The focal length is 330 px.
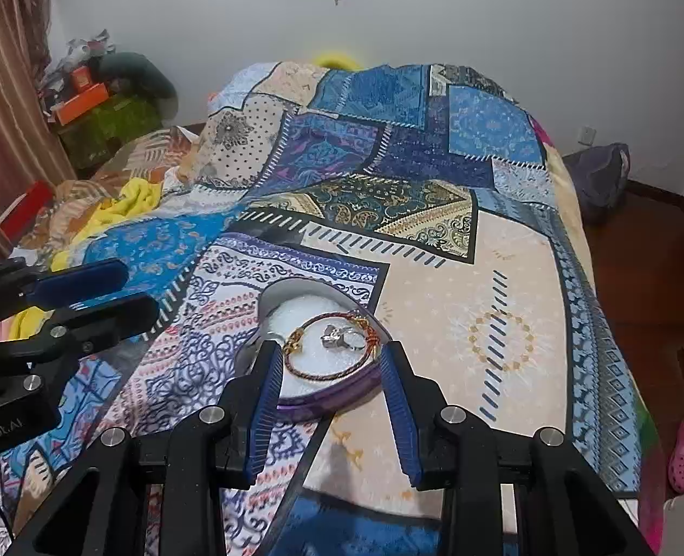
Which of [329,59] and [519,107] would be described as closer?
[519,107]

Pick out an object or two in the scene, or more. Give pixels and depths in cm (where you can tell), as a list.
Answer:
- bedspread (500, 344): 23.1 cm
- shiny ring (338, 338)
- bracelet (321, 369)
- purple box (327, 396): 18.8 cm

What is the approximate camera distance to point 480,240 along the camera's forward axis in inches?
12.13

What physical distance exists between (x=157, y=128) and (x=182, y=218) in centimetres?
162.5

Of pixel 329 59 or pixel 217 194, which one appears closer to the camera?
pixel 217 194

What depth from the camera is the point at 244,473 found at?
63 mm

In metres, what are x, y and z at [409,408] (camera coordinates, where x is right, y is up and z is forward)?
(0.018, -0.035, 0.084)

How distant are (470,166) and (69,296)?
584mm

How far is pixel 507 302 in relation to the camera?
0.841 ft

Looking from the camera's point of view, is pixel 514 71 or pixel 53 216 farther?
pixel 514 71

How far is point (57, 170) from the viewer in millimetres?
1269

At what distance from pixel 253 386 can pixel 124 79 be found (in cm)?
179.6

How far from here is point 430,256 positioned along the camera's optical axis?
0.967ft

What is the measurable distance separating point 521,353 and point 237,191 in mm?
494

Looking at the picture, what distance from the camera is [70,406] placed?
0.200 meters

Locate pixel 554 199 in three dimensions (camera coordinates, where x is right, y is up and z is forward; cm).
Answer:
(36.7, 13.1, 48.0)

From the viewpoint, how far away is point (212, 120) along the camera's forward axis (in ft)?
2.098

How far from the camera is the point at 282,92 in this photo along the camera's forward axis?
2.144ft
